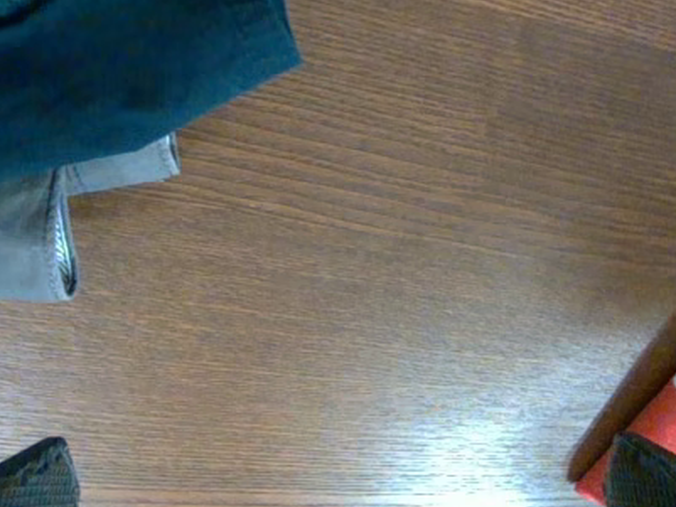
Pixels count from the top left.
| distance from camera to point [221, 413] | 0.26 m. |
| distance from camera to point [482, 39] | 0.24 m. |
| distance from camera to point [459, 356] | 0.27 m. |
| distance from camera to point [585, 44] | 0.25 m. |
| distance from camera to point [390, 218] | 0.25 m. |
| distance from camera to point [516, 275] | 0.27 m. |
